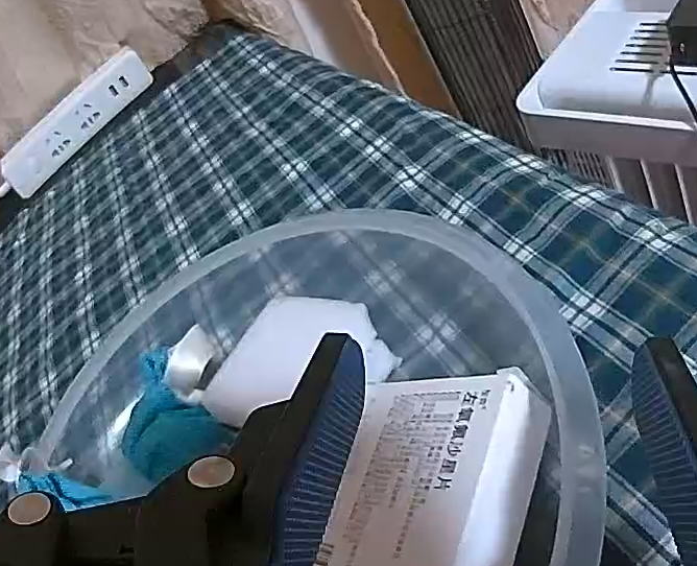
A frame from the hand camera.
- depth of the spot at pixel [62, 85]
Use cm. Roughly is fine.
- 60 cm, roughly.
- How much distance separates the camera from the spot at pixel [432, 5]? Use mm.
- The depth is 607 mm.
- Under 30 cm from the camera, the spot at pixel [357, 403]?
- yes
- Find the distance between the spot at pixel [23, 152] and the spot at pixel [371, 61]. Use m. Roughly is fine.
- About 0.39 m, straight-line.
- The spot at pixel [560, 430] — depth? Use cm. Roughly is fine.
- Roughly 14 cm.
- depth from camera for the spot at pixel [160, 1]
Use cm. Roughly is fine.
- 60 cm from the camera.
